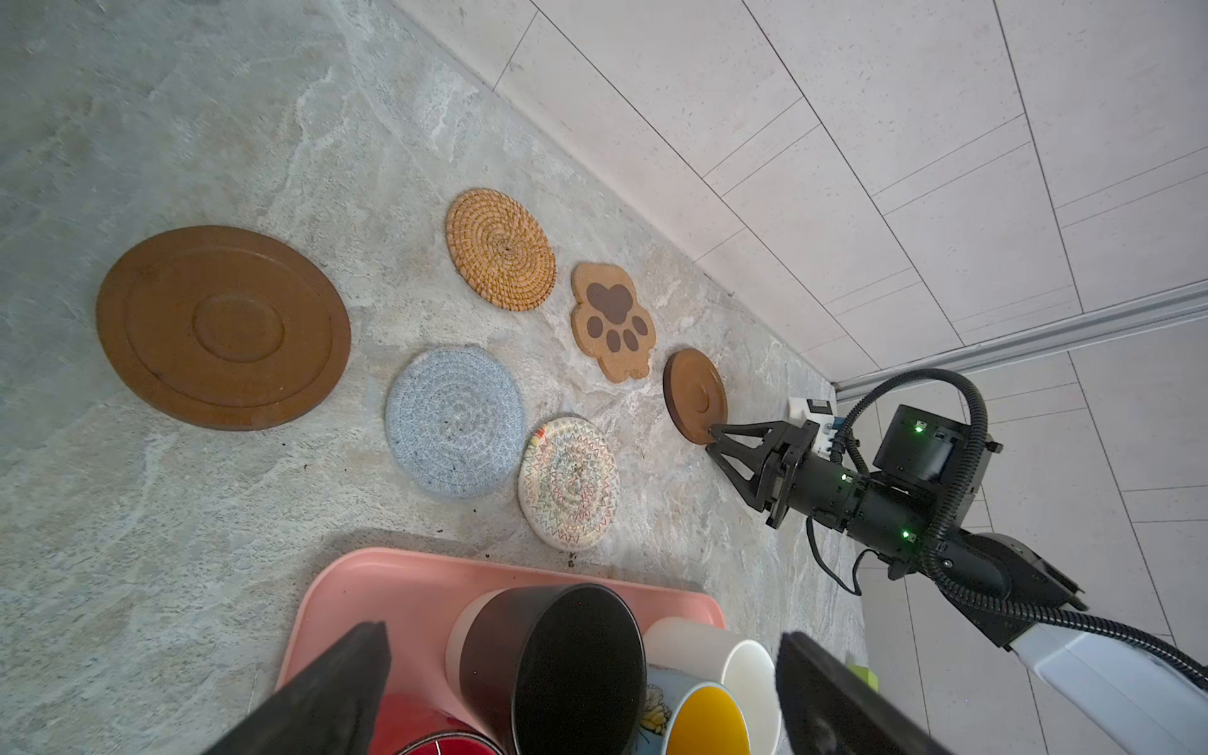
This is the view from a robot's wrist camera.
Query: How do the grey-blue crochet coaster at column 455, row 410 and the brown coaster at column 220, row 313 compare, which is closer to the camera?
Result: The brown coaster is in front.
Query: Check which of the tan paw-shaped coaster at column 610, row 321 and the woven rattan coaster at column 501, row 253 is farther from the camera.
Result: That's the tan paw-shaped coaster.
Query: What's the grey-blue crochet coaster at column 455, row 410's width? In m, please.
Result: I'd put it at 0.10 metres.
